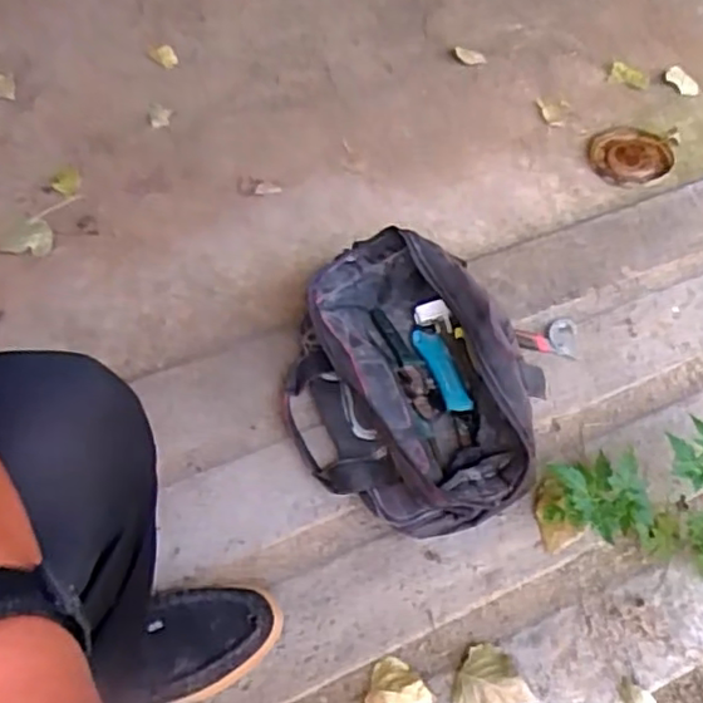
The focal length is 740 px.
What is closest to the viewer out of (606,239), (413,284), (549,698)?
(549,698)

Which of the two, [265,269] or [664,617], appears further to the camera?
[265,269]

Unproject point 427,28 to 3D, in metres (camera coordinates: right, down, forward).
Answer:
(0.142, -0.571, 1.325)

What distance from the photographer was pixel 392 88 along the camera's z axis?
125.6 cm

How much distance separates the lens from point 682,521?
0.784 m

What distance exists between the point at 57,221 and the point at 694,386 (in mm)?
899

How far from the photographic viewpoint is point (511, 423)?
0.780 m

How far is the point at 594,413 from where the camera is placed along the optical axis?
875 mm

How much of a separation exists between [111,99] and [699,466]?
1.082 m

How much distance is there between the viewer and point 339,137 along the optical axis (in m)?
1.193

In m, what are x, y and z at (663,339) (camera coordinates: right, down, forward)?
(0.408, -0.015, 0.921)

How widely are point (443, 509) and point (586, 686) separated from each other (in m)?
0.225

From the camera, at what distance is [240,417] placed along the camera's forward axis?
0.896 metres

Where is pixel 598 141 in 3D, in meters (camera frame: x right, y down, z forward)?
(0.390, -0.328, 1.131)

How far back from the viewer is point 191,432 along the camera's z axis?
89.0 centimetres

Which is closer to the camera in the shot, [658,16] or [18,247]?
[18,247]

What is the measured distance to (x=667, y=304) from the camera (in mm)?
947

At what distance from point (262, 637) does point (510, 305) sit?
0.503 metres

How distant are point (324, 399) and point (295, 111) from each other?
0.587 metres

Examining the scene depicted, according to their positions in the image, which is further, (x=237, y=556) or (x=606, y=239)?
(x=606, y=239)

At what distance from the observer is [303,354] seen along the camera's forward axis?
35.72 inches

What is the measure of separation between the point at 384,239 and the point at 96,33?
78.0 centimetres

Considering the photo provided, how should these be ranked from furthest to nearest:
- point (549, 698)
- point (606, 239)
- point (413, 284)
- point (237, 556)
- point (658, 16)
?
point (658, 16) → point (606, 239) → point (413, 284) → point (237, 556) → point (549, 698)
